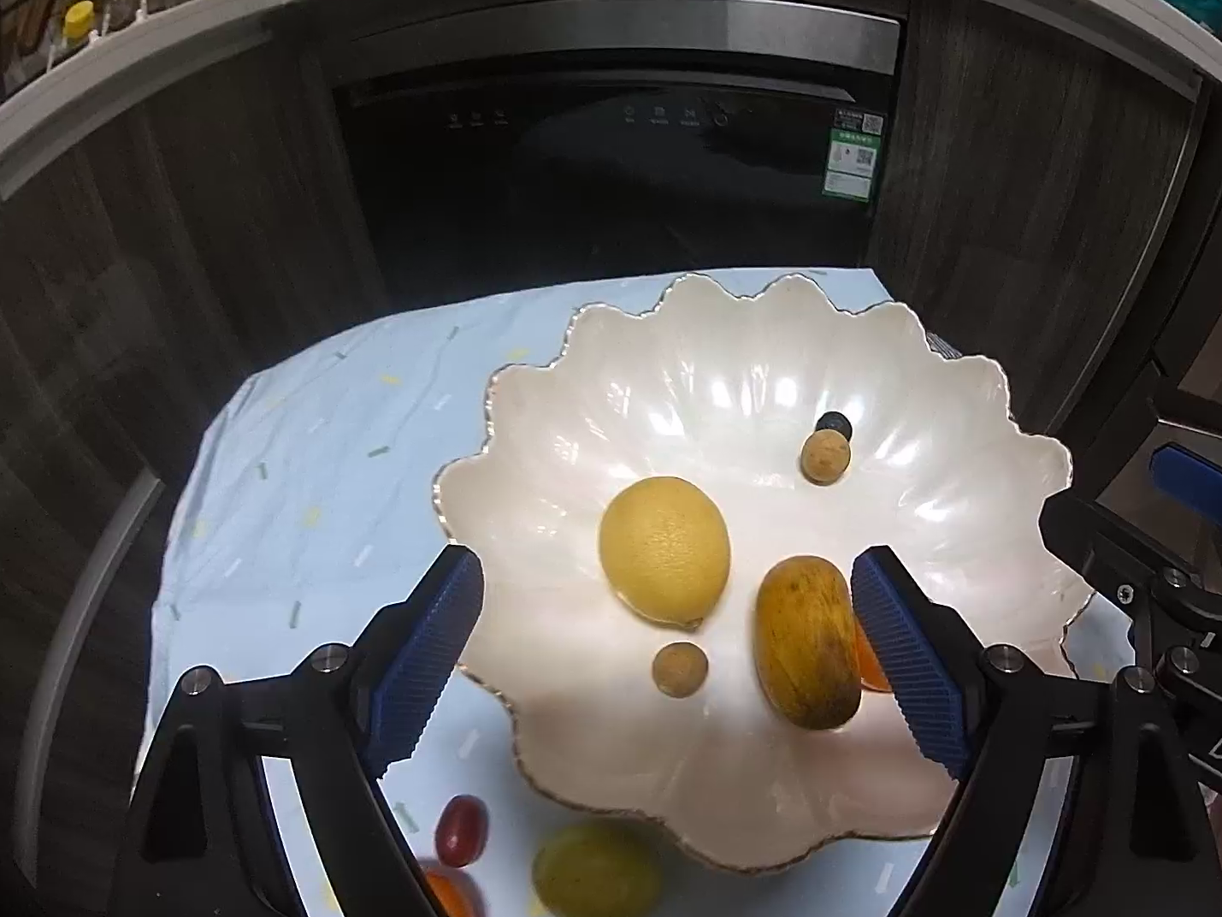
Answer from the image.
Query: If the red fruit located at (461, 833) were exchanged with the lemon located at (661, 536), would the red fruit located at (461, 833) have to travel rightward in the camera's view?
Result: yes
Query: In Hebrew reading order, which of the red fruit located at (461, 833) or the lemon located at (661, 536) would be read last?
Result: the red fruit
